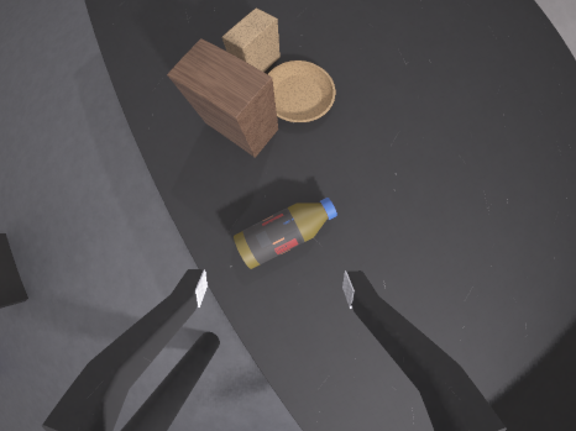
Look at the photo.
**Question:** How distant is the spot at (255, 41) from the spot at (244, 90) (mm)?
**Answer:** 138

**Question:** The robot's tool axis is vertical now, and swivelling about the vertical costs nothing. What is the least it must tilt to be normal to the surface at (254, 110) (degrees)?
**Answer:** 90

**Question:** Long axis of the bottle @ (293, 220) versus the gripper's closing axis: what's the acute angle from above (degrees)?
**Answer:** 28

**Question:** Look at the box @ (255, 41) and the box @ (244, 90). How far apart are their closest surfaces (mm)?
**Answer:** 41

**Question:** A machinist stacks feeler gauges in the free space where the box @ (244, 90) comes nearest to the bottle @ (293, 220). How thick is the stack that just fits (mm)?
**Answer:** 95

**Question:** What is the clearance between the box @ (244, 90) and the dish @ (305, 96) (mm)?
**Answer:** 12

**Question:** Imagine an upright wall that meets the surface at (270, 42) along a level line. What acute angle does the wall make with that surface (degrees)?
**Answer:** 0

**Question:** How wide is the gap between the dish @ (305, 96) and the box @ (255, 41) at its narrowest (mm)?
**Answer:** 16

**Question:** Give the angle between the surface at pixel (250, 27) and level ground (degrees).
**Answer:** 0

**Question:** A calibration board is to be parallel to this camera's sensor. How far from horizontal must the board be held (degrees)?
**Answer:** 3

